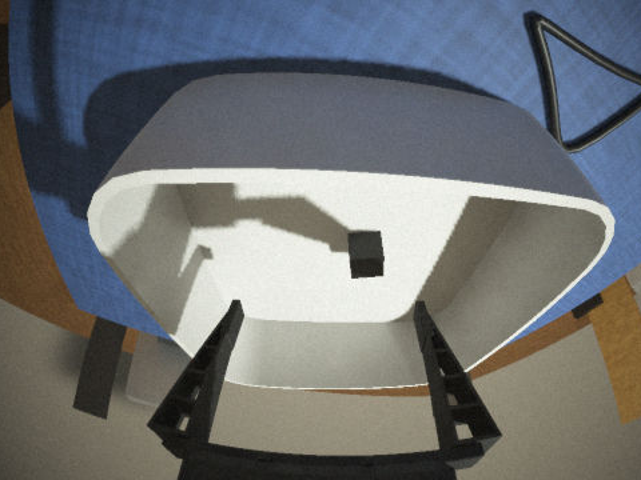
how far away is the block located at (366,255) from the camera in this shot 163 millimeters.
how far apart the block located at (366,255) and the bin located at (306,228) I'd say 37 millimeters.
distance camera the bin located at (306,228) 173 millimeters, roughly.
